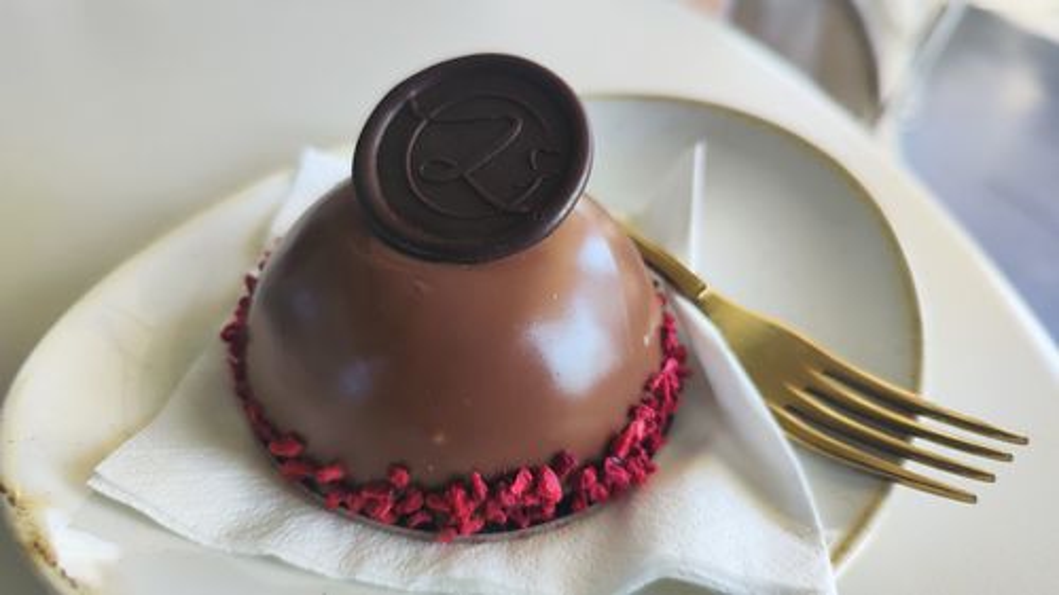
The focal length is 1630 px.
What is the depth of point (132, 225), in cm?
37.0
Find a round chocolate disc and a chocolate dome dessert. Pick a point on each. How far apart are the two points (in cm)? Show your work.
Round chocolate disc: at (473, 159), depth ≈ 26.7 cm
Chocolate dome dessert: at (460, 318), depth ≈ 26.2 cm
Gap in the image plane ≈ 2.6 cm
Depth gap = 26.7 − 26.2 = 0.5 cm
Total distance = √(gap in the image plane² + depth gap²) = √(2.6² + 0.5²) = 2.6 cm
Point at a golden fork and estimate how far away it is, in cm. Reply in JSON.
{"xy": [835, 394], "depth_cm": 29.0}
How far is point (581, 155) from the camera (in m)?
0.26
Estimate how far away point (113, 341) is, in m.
0.30
